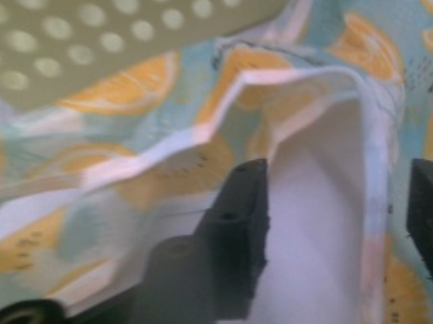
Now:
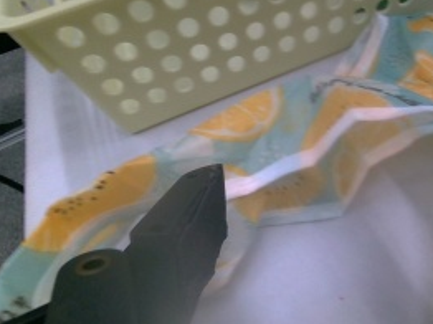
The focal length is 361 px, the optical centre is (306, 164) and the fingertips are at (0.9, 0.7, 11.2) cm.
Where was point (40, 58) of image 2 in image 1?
out of view
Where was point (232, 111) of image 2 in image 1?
[115, 80]
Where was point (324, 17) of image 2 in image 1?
out of view
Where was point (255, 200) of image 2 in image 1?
[143, 185]
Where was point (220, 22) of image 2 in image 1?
out of view
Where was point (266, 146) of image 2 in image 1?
[157, 120]
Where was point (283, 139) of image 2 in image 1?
[176, 112]
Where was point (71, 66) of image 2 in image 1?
out of view
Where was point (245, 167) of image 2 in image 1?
[130, 146]
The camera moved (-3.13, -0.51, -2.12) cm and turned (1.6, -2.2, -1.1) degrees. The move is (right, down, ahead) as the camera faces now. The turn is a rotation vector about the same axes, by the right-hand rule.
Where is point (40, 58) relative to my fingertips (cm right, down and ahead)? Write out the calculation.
Same point in image 1: out of view, so can't triangulate
Estimated depth ≈ 15.0 cm
Right of the camera ≈ -11.2 cm
Down from the camera ≈ -4.5 cm
Offset = (right, down, depth) − fingertips = (-11.2, -4.5, 15.0) − (0.9, 0.7, 11.2) = (-12.1, -5.2, 3.8) cm
Between the fingers? no
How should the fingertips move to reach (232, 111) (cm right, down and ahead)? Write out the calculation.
Same point in image 1: (115, 80)
Lens distortion: small
Without the rotation = (115, 80) rotated by (-1.6, 2.2, 1.1) degrees = (135, 89)
Shift in x = 135 − 232 = -97 px
Pixels from centre = 135 − 306 = -171 px
Depth = (focal length × move right − pixels from centre × move ahead) ÷ shift = (361 × (-3.13) − (-171) × (-2.12)) ÷ (-97) = (-1129.93 − 362.52) ÷ (-97) = -1492.45 ÷ (-97) = 15.4 cm
Right of the camera = (x − centre x) × depth ÷ focal length = (232 − 306) × 15.4 ÷ 361 = -3.2 cm
Down from the camera = (y − centre y) × depth ÷ focal length = (111 − 164) × 15.4 ÷ 361 = -2.3 cm
Offset = (right, down, depth) − fingertips = (-3.2, -2.3, 15.4) − (0.9, 0.7, 11.2) = (-4.1, -3.0, 4.2) cm
Between the fingers? no
